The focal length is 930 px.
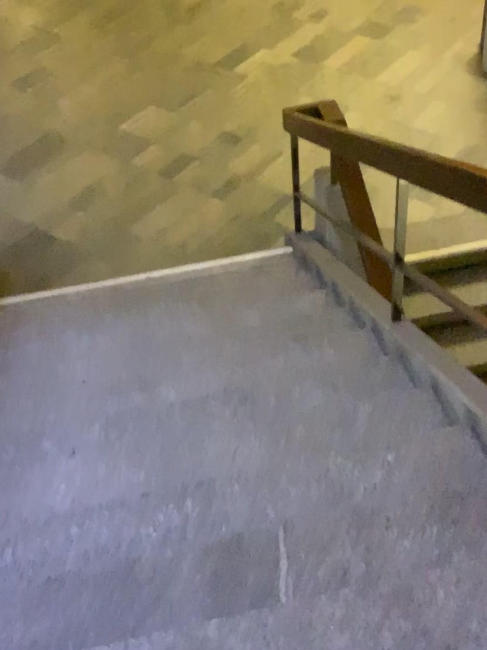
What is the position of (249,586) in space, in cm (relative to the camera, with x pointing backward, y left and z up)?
(-236, -2, -65)

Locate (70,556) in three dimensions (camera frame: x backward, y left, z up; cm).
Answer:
(-262, 48, -64)

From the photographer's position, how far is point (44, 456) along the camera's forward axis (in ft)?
10.7

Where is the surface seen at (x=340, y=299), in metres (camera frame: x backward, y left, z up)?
(-4.42, -0.47, 0.12)

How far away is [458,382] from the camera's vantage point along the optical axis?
303 centimetres

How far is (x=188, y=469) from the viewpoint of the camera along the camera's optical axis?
3.00m

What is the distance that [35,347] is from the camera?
4.40 meters

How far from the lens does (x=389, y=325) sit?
394cm

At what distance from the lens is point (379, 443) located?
297 centimetres

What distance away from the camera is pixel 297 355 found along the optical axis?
381cm

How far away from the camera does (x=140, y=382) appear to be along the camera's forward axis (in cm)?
378

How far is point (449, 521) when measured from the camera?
250cm
